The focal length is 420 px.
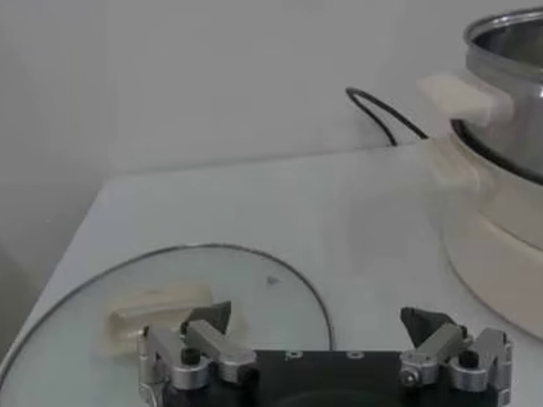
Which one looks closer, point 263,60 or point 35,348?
point 35,348

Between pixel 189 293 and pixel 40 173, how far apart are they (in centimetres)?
42.6

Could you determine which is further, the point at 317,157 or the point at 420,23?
the point at 317,157

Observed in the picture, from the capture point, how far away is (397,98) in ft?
2.067

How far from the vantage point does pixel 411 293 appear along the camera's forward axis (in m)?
0.407

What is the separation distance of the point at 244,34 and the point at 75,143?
11.46 inches

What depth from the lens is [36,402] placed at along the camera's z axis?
336 millimetres

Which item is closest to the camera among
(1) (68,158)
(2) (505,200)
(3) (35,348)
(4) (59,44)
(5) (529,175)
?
(5) (529,175)

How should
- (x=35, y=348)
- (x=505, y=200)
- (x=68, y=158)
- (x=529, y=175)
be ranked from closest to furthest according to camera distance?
(x=529, y=175), (x=505, y=200), (x=35, y=348), (x=68, y=158)

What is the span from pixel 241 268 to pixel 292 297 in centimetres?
6.8

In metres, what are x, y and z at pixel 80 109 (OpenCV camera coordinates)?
(-0.266, -0.130, 0.605)

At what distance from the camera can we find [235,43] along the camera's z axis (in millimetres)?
573

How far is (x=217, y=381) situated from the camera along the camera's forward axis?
153 mm

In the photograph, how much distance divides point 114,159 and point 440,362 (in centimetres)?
59.2

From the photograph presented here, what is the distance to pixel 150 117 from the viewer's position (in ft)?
2.028

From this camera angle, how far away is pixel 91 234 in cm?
53.6

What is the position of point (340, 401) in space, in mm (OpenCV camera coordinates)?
(23, 66, 137)

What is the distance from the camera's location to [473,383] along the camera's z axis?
0.464 ft

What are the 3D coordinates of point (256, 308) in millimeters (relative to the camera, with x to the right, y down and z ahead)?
(-14, 100, 401)

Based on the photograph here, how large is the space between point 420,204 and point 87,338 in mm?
403

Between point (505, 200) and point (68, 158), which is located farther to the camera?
point (68, 158)

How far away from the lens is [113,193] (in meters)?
0.619

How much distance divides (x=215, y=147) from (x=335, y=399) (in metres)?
0.544
